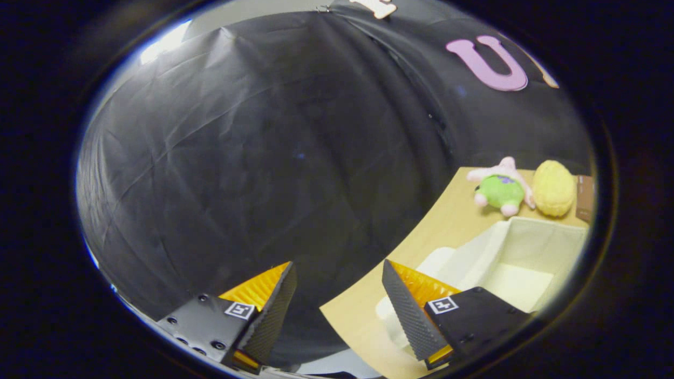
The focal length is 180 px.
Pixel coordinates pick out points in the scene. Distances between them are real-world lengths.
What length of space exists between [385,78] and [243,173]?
659 mm

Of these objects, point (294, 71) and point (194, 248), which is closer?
point (194, 248)

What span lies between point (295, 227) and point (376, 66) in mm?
758

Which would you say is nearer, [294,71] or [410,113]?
[294,71]

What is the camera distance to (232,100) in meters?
0.377

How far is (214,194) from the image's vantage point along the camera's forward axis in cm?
38.3

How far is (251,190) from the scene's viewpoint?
1.395 feet

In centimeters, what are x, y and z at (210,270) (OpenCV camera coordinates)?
(-38.1, 27.2, 37.3)

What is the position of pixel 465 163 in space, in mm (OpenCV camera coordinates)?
(686, -165, 755)

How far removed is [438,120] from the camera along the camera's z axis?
0.693m

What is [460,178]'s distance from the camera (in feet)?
1.836

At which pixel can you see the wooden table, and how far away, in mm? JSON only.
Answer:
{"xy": [449, 221], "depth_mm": 454}

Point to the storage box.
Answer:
(522, 240)

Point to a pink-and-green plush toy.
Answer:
[500,189]

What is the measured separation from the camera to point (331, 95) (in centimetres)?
49.0

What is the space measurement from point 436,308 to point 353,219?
0.510 m

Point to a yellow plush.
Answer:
[553, 188]

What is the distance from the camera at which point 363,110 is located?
54.1cm

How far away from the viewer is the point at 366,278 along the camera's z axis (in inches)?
18.94

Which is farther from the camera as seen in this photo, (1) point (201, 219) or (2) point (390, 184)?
(2) point (390, 184)

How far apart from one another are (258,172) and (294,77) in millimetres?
357
